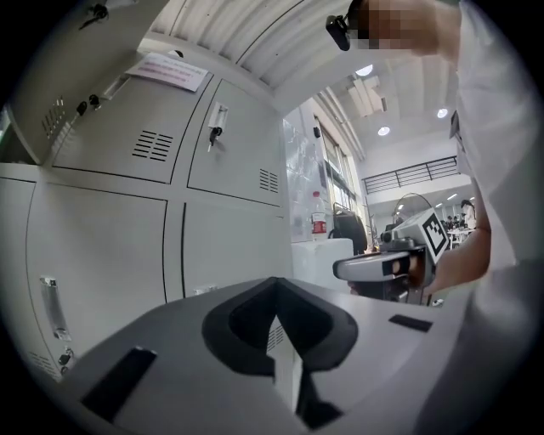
depth of pixel [204, 138]
I need it in metres. Leave out the unit. -> 0.25
Camera-to-pixel [191, 196] range, in metres? Leave out the unit. -> 0.22
Could you check if pixel [373, 144] is closer to the camera than 3m? -> no
From the camera's point of view, is pixel [354, 176] or pixel [352, 112] farther away? -> pixel [354, 176]
What depth would a depth sensor at the camera report for pixel [319, 117], in metres? Leave out the unit. -> 3.05
Give the depth of pixel [271, 113] relative to the camera. I need it in metres. Leave out the unit. -> 0.44
